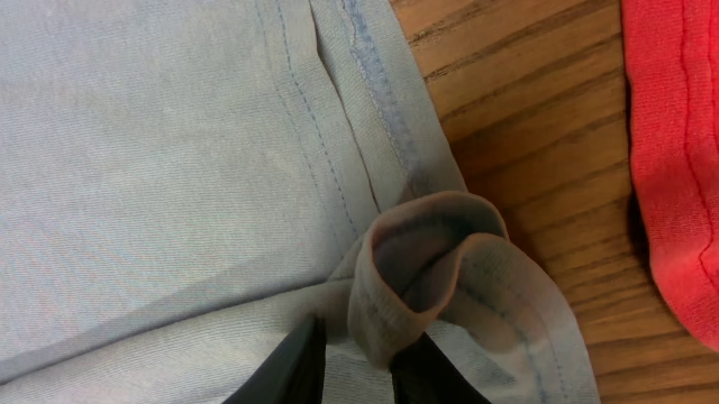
Left of the end effector or right of it, where's the red garment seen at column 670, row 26? -> right
Determine the vertical component, in the gripper camera image, of the red garment's offset from the gripper's pointing line. Give it in metres. Round it. -> 0.07 m up
